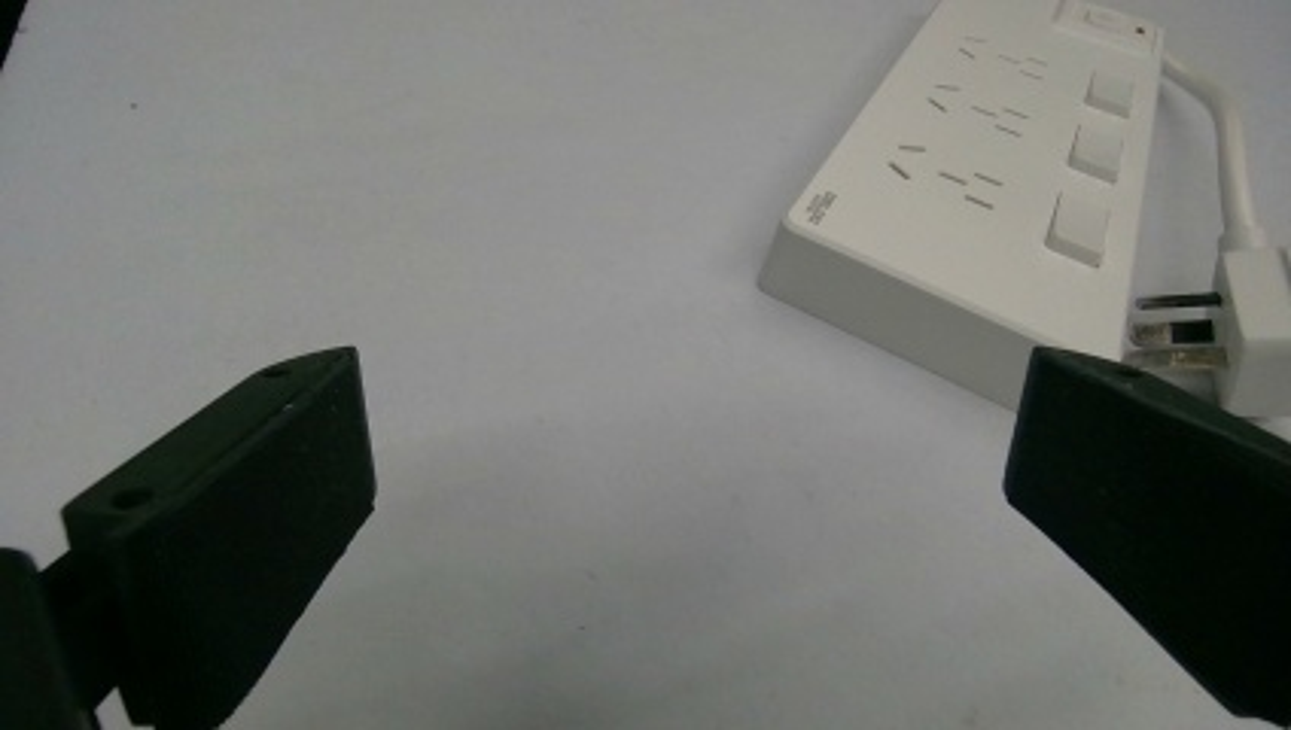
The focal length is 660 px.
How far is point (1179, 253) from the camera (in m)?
0.218
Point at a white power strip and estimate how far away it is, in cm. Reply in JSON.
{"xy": [957, 238], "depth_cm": 17.5}
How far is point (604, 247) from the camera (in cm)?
19.5
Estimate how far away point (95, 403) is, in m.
0.150
